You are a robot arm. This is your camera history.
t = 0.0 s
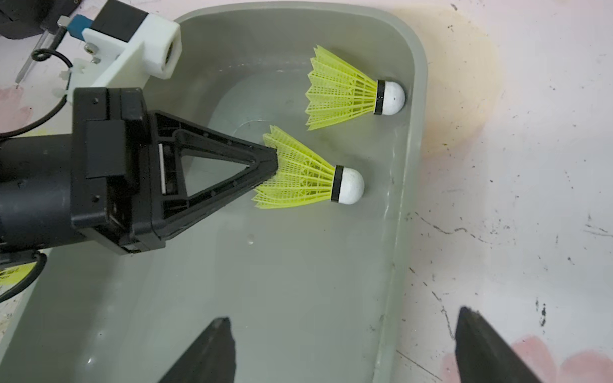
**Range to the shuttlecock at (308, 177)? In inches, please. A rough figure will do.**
10

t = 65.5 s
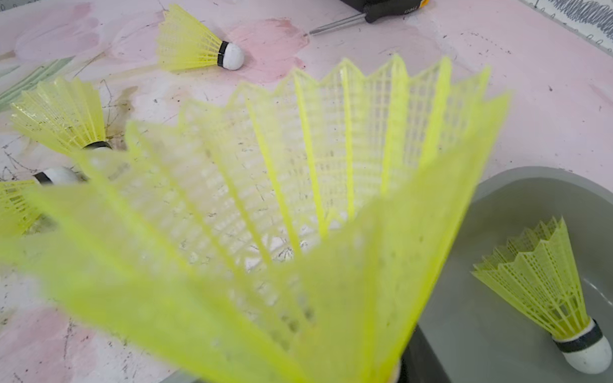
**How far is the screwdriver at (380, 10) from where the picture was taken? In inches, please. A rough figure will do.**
15

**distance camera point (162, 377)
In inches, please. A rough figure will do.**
9

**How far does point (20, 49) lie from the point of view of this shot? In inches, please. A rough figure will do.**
16

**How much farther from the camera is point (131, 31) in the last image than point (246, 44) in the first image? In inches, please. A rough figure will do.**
4

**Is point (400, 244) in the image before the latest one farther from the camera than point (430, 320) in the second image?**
No

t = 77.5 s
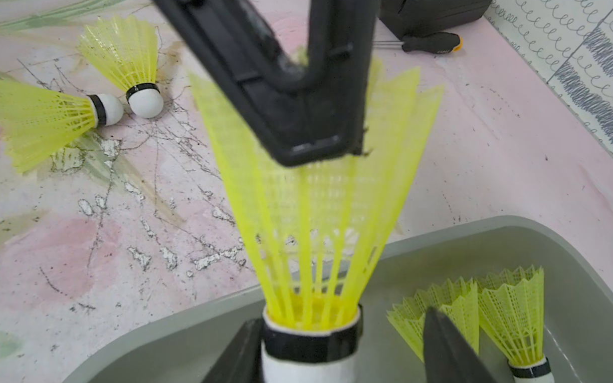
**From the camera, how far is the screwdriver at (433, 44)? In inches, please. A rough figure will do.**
16

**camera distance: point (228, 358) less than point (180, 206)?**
Yes

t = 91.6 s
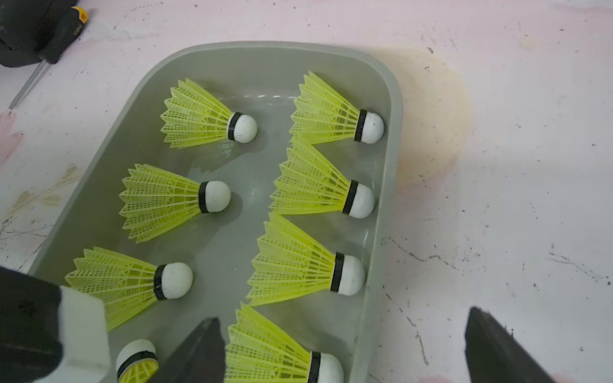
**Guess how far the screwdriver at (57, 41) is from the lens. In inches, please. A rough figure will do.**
19

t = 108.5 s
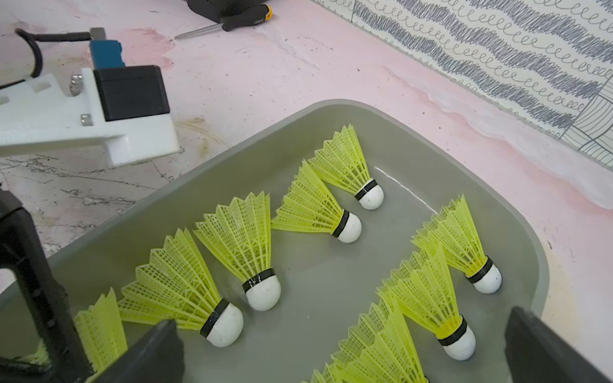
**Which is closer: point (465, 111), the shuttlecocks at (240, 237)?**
shuttlecocks at (240, 237)

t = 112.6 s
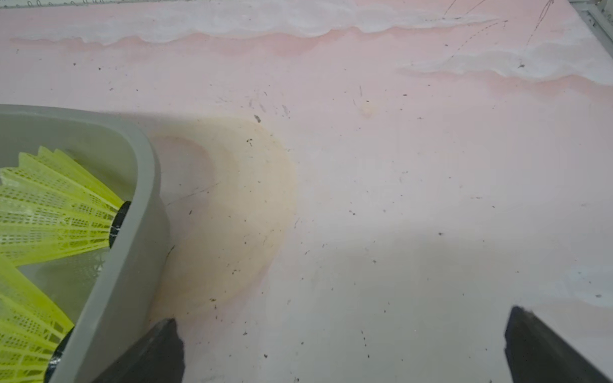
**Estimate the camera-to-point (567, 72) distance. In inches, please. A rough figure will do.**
10

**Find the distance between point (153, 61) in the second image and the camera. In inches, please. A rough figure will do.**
15

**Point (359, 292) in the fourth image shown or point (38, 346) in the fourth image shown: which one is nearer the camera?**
point (38, 346) in the fourth image shown

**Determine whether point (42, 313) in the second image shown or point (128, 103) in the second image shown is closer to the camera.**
point (42, 313) in the second image shown

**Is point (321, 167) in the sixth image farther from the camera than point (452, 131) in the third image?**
No

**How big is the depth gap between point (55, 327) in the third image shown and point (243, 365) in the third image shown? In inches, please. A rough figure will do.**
6

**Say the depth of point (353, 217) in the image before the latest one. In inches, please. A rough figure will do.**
12

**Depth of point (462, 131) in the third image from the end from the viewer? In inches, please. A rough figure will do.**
11

